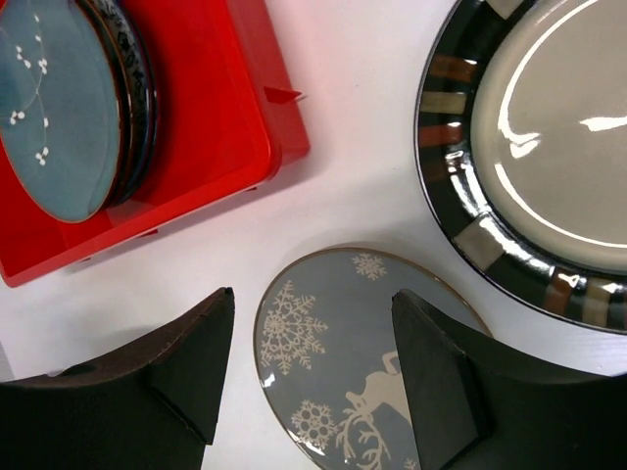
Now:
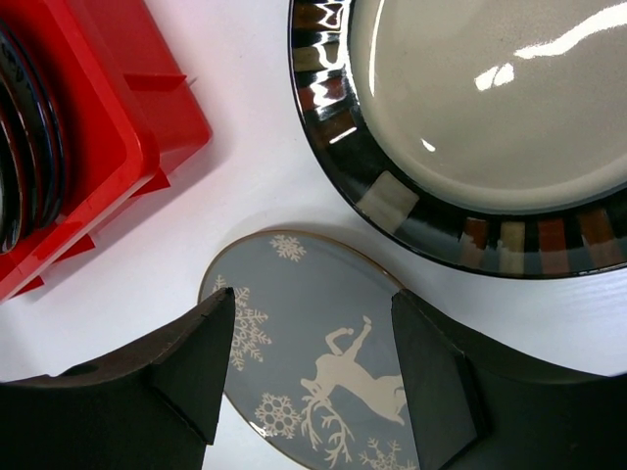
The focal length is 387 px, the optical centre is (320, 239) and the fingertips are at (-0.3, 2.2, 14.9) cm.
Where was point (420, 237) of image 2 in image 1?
[508, 278]
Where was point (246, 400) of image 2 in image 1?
[285, 405]
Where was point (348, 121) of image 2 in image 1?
[458, 164]
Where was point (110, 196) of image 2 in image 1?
[220, 191]
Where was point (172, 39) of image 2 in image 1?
[290, 58]
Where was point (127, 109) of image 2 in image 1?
[265, 119]
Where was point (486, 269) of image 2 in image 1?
[568, 318]
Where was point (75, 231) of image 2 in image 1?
[170, 218]
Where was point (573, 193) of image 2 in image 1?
out of view
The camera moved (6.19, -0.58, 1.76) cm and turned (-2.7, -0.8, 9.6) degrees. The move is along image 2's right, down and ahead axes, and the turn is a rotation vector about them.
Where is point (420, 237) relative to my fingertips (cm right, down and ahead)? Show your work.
Match in image 1: (508, 278)
Lens distortion: small
With the camera's turn undone = (508, 278) rotated by (2.7, 0.8, -9.6) degrees = (517, 227)
Parallax in x = 517 − 420 = 97 px
Pixels from centre = 517 − 320 = 197 px
Depth = (focal length × move right − pixels from centre × move ahead) ÷ parallax = (387 × 6.19 − 197 × 1.76) ÷ 97 = (2395.53 − 346.72) ÷ 97 = 2048.81 ÷ 97 = 21.1 cm
Right of the camera = (x − centre x) × depth ÷ focal length = (420 − 320) × 21.1 ÷ 387 = 5.5 cm
Down from the camera = (y − centre y) × depth ÷ focal length = (237 − 239) × 21.1 ÷ 387 = -0.1 cm
Offset = (right, down, depth) − fingertips = (5.5, -0.1, 21.1) − (-0.3, 2.2, 14.9) = (5.8, -2.3, 6.2) cm
Between the fingers? no
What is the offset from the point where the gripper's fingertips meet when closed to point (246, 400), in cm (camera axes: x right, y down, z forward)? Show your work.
Match in image 1: (285, 405)
Lens distortion: small
With the camera's turn undone = (285, 405) rotated by (2.7, 0.8, -9.6) degrees = (317, 387)
Parallax in x = 317 − 246 = 71 px
Pixels from centre = 317 − 320 = -3 px
Depth = (focal length × move right − pixels from centre × move ahead) ÷ parallax = (387 × 6.19 − (-3) × 1.76) ÷ 71 = (2395.53 − (-5.28)) ÷ 71 = 2400.81 ÷ 71 = 33.8 cm
Right of the camera ≈ -6.6 cm
Down from the camera ≈ 14.2 cm
Offset = (right, down, depth) − fingertips = (-6.6, 14.2, 33.8) − (-0.3, 2.2, 14.9) = (-6.3, 12.0, 18.9) cm
Between the fingers? no
